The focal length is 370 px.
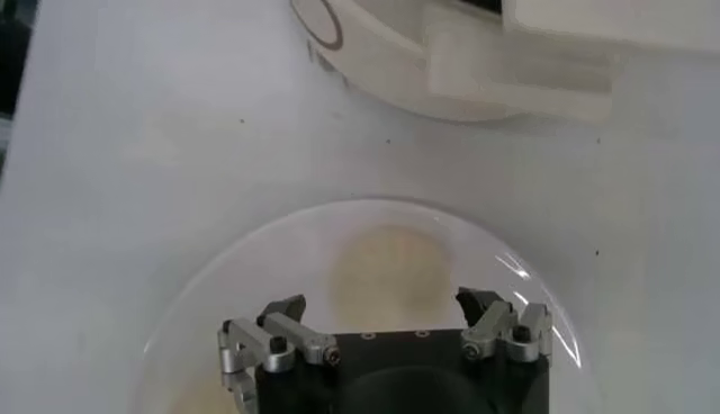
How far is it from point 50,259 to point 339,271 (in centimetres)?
19.9

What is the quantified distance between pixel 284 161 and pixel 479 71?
0.169 m

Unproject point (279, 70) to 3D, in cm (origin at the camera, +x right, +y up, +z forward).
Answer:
(-6.4, 10.6, 28.1)

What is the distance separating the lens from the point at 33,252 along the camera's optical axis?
0.832 feet

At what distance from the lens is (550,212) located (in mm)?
282

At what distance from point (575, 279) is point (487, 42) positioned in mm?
214

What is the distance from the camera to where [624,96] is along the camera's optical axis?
0.977 feet

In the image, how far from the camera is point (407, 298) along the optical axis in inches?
10.46

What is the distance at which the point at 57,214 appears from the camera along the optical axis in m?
0.258

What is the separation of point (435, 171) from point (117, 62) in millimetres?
249

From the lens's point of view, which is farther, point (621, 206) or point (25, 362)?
point (621, 206)

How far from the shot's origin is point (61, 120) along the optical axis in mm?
265

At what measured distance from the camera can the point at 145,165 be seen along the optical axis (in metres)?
0.265

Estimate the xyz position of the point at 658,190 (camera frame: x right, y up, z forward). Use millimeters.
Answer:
(231, 16, 290)

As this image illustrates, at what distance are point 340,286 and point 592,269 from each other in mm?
190

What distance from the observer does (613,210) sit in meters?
0.286

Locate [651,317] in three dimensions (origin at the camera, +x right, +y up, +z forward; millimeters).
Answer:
(216, -80, 278)

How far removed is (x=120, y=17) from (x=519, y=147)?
0.317 meters

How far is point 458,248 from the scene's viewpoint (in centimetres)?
27.2
